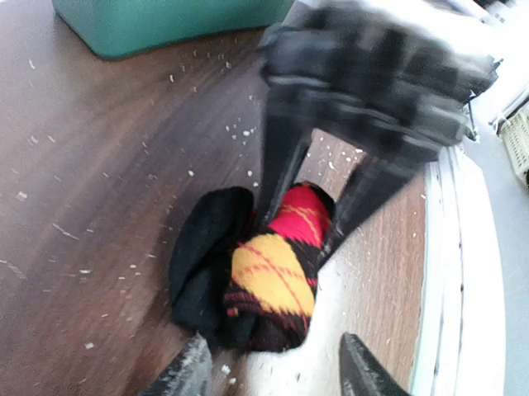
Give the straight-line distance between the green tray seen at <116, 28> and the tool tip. 26.0 centimetres
